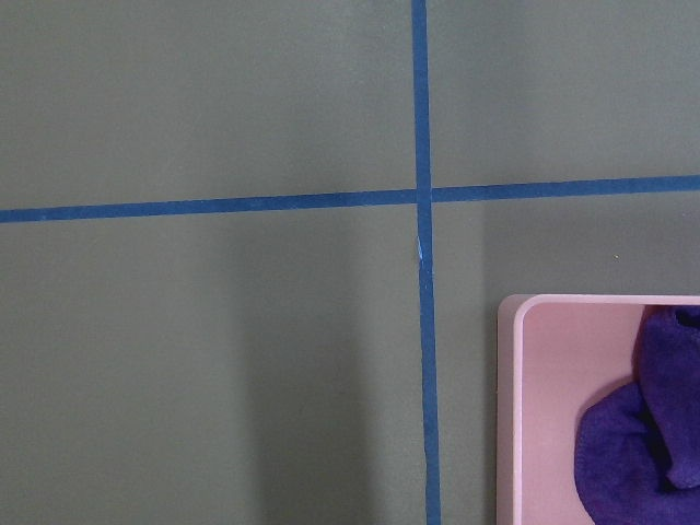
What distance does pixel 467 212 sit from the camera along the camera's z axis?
1.165 feet

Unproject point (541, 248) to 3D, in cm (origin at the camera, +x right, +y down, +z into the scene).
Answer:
(13.2, -0.8, 35.0)

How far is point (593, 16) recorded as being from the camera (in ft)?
1.119

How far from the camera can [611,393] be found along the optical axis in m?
0.340

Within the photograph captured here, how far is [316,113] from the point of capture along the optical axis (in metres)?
0.365

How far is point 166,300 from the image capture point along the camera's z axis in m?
0.383

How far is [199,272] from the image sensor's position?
1.246 ft

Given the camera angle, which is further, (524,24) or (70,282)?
(70,282)

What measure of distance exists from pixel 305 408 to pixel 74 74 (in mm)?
309

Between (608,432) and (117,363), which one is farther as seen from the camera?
(117,363)

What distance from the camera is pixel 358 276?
0.366m

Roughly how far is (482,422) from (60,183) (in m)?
0.365

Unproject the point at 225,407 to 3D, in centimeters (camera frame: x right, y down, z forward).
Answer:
(-9.4, 11.0, 38.1)

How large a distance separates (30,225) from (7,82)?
114mm

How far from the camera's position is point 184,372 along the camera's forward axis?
0.383 metres

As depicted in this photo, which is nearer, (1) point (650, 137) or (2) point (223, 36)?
(1) point (650, 137)

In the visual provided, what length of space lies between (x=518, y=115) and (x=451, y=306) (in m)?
0.141

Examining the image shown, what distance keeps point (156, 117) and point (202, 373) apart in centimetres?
19.6

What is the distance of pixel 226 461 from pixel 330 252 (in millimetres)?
177

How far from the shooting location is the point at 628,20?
339mm

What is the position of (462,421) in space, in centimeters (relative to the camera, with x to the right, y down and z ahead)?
(7.9, 11.5, 36.1)
